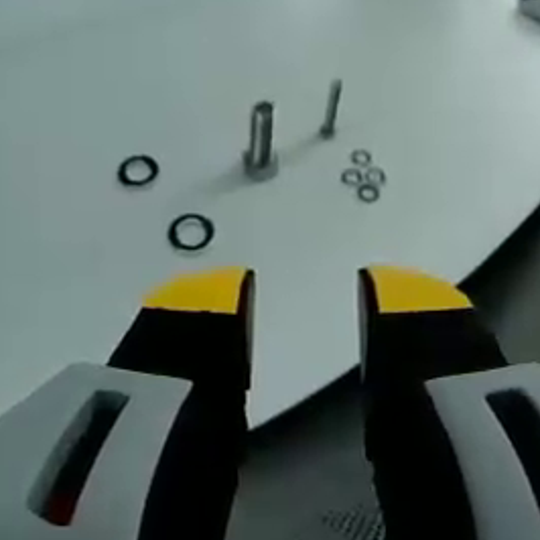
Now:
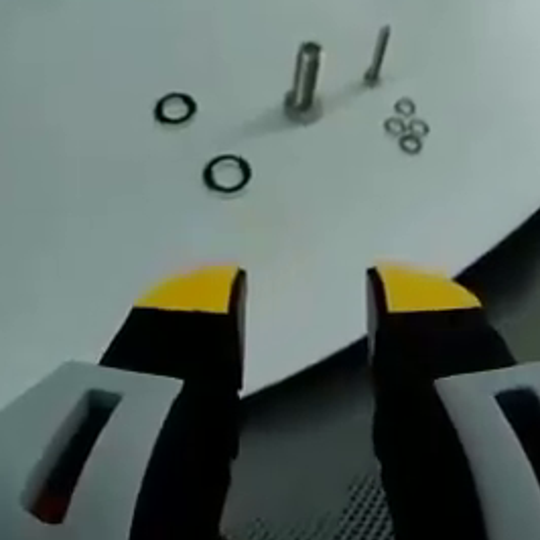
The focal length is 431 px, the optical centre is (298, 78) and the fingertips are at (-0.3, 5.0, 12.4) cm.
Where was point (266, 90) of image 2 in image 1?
[225, 149]
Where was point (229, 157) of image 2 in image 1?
[191, 216]
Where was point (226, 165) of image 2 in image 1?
[189, 224]
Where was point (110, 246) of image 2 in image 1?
[81, 305]
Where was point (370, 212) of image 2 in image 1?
[332, 260]
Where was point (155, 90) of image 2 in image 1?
[118, 153]
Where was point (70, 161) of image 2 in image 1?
[38, 223]
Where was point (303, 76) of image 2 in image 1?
[259, 134]
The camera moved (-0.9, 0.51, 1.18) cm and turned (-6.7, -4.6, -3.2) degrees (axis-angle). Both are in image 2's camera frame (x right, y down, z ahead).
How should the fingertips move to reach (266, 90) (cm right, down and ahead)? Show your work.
In image 1: (225, 149)
Lens distortion: small
With the camera's turn undone = (225, 149) rotated by (6.7, 4.6, 3.2) degrees = (258, 94)
Shift in x = 258 - 266 = -8 px, too small to triangulate
Depth: about 37.3 cm
Right of the camera = (x - centre x) * depth / focal length = (266 - 298) * 37.3 / 431 = -2.8 cm
Down from the camera = (y - centre y) * depth / focal length = (90 - 78) * 37.3 / 431 = 1.0 cm
From the fingertips = (right, down, depth) - fingertips = (-2.8, 1.0, 37.3) - (-0.3, 5.0, 12.4) = (-2.5, -4.0, 24.9) cm
Is that point where the fingertips would close? no
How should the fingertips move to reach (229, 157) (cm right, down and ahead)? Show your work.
In image 1: (191, 216)
Lens distortion: small
With the camera's turn undone = (191, 216) rotated by (6.7, 4.6, 3.2) degrees = (224, 156)
Shift in x = 224 - 229 = -5 px, too small to triangulate
Depth: about 31.7 cm
Right of the camera: about -5.2 cm
Down from the camera: about 6.0 cm
From the fingertips = (right, down, depth) - fingertips = (-5.2, 6.0, 31.7) - (-0.3, 5.0, 12.4) = (-4.9, 1.0, 19.3) cm
Is that point where the fingertips would close? no
